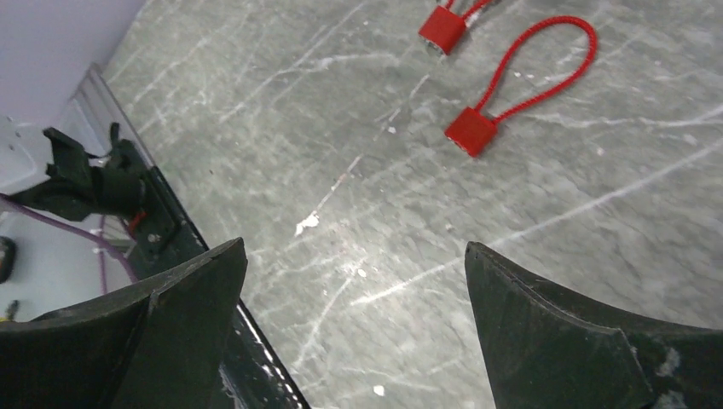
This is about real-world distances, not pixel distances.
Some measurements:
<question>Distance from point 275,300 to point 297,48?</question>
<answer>0.292 m.</answer>
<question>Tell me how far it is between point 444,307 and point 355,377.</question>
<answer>0.112 m.</answer>
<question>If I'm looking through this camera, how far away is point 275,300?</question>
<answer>0.401 m.</answer>
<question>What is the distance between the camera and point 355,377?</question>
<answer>0.348 m.</answer>
